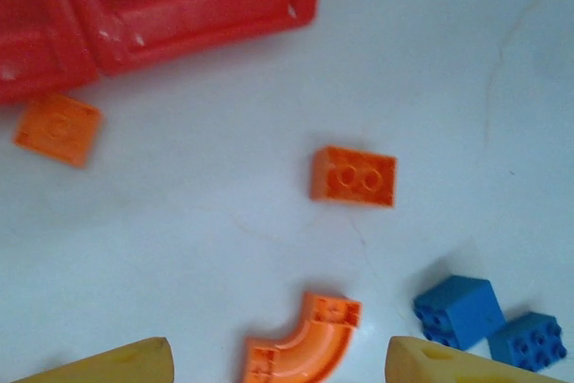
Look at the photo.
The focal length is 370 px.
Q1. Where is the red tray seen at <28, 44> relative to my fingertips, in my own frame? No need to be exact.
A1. 4 inches to the left, 3 inches up and 4 inches forward

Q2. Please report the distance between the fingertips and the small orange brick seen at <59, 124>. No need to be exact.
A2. About 7 inches

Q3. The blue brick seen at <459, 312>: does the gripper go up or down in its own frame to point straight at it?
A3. Down

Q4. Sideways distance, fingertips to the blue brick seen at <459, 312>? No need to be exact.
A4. 4 inches to the right

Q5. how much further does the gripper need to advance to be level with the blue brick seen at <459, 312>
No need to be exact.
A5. About 4 inches

